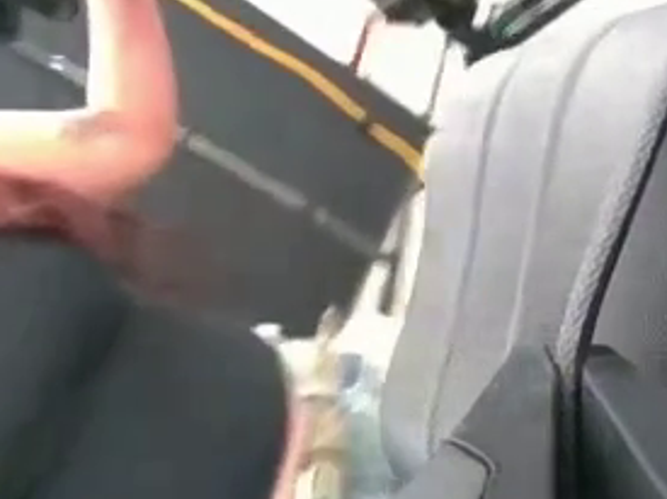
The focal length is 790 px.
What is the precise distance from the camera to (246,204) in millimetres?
2521

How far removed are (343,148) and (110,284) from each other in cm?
204.9

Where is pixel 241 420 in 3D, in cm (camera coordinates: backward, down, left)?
(-71.7, 15.0, 7.7)

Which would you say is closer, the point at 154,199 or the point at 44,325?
the point at 44,325

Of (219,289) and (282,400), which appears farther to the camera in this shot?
(219,289)

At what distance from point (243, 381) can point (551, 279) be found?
2.072ft

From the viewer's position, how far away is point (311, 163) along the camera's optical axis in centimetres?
263.6

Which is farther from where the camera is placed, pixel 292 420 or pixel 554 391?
pixel 292 420

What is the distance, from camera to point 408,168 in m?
2.831

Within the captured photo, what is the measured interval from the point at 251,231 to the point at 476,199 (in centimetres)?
240.6

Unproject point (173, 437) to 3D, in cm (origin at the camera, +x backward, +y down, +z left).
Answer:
(-69.3, 15.7, 12.9)

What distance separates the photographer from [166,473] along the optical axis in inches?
27.04

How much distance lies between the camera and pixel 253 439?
71.7cm

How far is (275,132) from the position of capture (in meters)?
2.573

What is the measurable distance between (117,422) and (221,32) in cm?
199.5

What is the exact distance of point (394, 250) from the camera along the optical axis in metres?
2.749

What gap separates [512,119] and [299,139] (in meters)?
2.511

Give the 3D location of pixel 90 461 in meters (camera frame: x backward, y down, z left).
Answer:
(-0.668, 0.168, 0.187)

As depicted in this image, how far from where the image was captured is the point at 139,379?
0.696 m

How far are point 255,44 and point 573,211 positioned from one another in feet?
8.280

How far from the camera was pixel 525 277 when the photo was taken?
124 mm

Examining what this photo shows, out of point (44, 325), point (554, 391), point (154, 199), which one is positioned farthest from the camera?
point (154, 199)

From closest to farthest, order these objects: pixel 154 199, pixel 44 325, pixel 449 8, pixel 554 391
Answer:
pixel 554 391 < pixel 44 325 < pixel 449 8 < pixel 154 199
